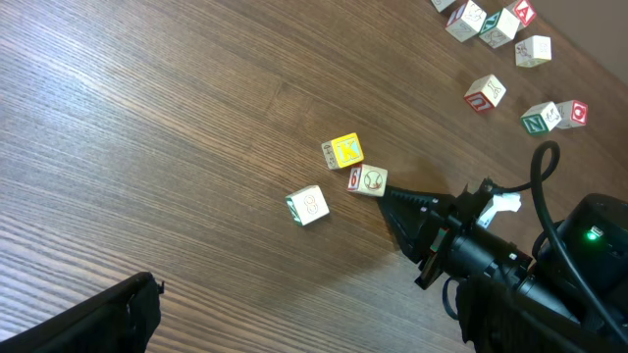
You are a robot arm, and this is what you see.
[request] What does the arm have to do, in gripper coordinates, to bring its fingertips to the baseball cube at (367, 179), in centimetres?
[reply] right 5.5 centimetres / down 7.5 centimetres / forward 22.3 centimetres
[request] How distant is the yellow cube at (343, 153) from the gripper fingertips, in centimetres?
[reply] 23.4 centimetres
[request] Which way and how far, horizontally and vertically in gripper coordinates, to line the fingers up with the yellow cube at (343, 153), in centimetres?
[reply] right 3.0 centimetres / down 4.7 centimetres
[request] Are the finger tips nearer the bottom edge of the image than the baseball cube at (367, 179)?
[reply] yes
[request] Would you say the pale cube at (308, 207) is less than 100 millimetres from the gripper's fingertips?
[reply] no
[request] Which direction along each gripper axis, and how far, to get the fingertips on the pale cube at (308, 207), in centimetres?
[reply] left 0.5 centimetres / down 8.9 centimetres / forward 19.2 centimetres
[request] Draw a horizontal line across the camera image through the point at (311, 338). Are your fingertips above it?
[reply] yes
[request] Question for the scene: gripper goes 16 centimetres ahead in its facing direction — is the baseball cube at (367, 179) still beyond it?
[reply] yes
